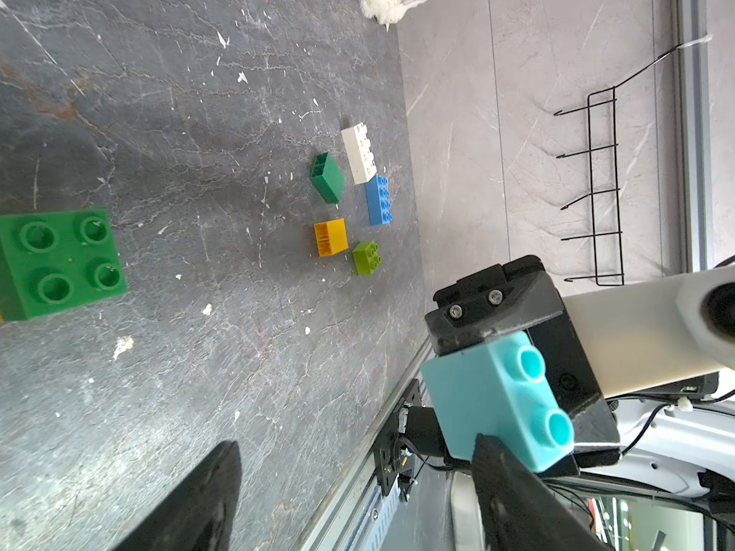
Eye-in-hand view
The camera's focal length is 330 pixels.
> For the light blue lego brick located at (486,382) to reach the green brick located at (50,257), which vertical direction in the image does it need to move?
up
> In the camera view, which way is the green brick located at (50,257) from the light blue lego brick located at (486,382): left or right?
left
